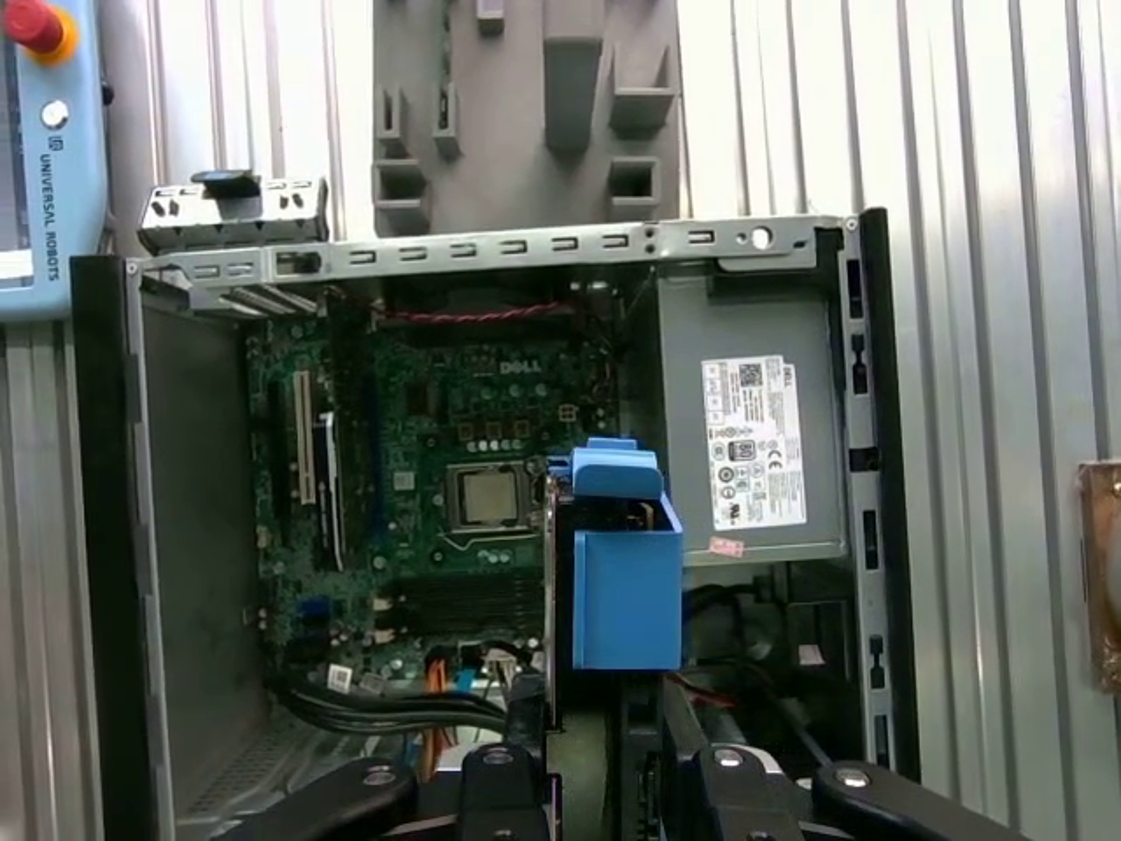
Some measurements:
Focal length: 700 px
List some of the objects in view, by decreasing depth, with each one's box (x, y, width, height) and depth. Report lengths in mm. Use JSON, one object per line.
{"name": "gray plastic tool holder", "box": [371, 0, 309, 237], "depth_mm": 466}
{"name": "green motherboard", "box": [245, 307, 373, 375], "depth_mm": 454}
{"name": "blue plastic bracket", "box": [0, 0, 109, 322], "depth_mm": 429}
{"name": "blue plastic bracket", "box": [571, 440, 112, 231], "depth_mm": 122}

